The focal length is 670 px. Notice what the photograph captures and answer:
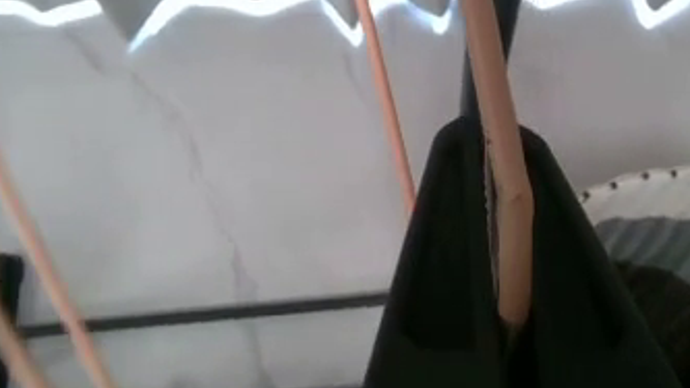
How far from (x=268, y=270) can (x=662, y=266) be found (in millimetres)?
623

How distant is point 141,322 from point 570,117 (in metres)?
0.811

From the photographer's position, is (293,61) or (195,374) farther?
(293,61)

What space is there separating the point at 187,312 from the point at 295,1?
1.995 ft

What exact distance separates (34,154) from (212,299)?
432mm

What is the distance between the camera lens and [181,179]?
1.219 meters

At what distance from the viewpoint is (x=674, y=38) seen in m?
1.204

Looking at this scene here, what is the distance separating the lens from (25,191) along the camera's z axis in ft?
4.084

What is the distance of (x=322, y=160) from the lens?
120.0 cm

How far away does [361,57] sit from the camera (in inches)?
49.13

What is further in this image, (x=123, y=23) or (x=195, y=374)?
(x=123, y=23)

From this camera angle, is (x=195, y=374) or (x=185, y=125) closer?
(x=195, y=374)

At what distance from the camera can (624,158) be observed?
114.2 cm

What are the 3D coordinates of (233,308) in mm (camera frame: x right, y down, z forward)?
(-176, 182, 1120)

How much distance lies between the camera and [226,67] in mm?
1278

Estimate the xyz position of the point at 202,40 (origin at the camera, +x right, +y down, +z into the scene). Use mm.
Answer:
(-268, -293, 1299)

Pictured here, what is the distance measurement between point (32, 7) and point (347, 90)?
0.623 m

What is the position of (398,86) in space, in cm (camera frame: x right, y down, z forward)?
(10.1, -19.9, 122.2)

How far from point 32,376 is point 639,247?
93.5 cm

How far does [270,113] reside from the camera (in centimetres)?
124.0

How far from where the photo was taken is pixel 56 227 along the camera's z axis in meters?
1.216
